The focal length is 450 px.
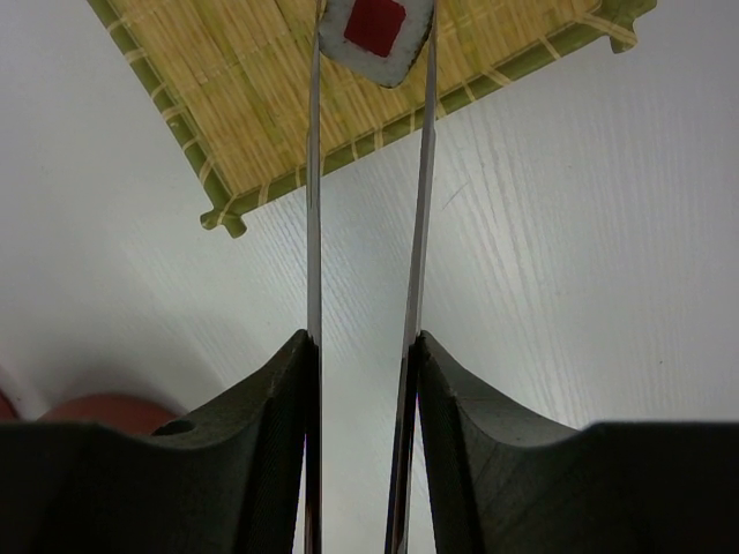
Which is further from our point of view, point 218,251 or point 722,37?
point 218,251

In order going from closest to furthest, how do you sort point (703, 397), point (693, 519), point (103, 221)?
point (693, 519), point (103, 221), point (703, 397)

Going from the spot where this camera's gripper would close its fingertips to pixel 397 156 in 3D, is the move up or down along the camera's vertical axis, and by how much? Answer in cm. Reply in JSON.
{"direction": "up", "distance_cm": 8.5}

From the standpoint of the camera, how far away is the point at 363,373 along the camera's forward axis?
31.0cm

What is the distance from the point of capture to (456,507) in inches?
2.99

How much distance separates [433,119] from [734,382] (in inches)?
10.32

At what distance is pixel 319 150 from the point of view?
0.758ft

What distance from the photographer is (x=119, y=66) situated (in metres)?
0.228

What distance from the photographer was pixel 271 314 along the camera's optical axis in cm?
29.3

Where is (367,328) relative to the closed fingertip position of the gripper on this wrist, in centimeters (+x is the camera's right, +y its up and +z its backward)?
(0.2, -1.2, -14.3)

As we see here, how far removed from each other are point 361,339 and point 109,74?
0.206 metres

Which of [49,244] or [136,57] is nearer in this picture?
[136,57]

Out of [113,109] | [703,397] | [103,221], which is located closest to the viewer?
[113,109]

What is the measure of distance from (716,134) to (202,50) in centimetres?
25.6

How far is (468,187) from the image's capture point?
244 millimetres

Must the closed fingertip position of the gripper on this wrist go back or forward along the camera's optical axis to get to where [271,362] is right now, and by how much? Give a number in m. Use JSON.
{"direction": "back", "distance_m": 0.035}

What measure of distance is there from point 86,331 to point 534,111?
31.6 cm

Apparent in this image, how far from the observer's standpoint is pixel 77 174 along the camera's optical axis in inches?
10.15

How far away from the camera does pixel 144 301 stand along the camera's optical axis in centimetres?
29.6

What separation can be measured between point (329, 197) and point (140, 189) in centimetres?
11.0

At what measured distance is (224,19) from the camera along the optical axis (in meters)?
0.210

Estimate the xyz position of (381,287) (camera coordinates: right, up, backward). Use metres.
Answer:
(0.009, -0.006, -0.277)

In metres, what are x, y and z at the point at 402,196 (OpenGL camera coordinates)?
(0.019, 0.045, -0.249)

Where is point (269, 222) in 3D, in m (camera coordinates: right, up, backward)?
(-0.057, 0.032, -0.262)

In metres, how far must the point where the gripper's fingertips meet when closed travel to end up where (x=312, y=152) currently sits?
0.120

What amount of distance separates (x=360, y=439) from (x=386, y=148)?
0.216 metres

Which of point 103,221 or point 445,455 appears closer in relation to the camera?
point 445,455
